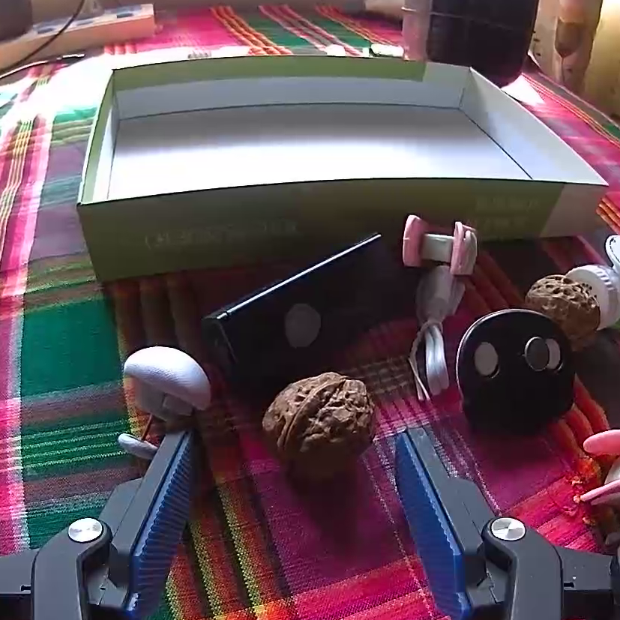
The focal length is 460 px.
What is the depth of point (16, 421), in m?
0.127
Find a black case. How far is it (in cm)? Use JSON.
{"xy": [298, 323], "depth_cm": 13.6}
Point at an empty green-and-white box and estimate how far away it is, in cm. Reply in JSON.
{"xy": [320, 151], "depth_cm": 23.9}
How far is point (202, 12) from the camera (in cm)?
47.0
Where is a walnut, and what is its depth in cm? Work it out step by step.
Location: (320, 424)
Opposite edges: (277, 457), (366, 386)
Apparent size = √((366 - 277)² + (457 - 386)²) = 114 px
Actual size ≈ 3.0 cm
Distance = focal length · actual size / apparent size = 460 · 3.0 / 114 = 12.1 cm
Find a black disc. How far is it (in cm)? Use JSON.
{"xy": [515, 368], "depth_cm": 13.6}
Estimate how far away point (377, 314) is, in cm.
15.2
